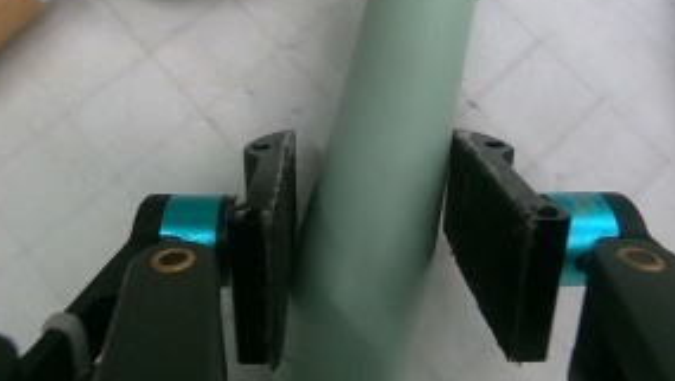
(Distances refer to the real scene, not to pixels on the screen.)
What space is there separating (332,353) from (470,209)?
1.20 inches

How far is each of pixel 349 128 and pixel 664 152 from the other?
79mm

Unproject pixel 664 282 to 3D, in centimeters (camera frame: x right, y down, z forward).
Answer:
(3.7, 1.0, 6.0)

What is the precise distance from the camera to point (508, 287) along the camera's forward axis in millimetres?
72

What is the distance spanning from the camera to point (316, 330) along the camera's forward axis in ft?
0.26

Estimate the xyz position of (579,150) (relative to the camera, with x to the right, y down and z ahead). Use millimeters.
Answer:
(54, -9, 117)

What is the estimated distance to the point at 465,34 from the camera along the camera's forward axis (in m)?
0.09

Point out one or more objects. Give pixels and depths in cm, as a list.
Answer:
- pale green handle [399, 107]: 8.3 cm

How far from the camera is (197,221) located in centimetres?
7.0

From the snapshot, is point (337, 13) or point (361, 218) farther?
point (337, 13)

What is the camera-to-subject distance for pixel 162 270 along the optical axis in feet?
0.20

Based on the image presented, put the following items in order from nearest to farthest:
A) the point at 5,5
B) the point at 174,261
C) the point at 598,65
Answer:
the point at 174,261 < the point at 5,5 < the point at 598,65

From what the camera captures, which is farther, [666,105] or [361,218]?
[666,105]

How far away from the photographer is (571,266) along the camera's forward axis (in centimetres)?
7.1

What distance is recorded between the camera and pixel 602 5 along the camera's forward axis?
0.406 feet

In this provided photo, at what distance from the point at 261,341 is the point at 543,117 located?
83 millimetres

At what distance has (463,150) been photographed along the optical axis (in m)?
0.08

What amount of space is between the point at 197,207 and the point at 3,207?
0.210 feet
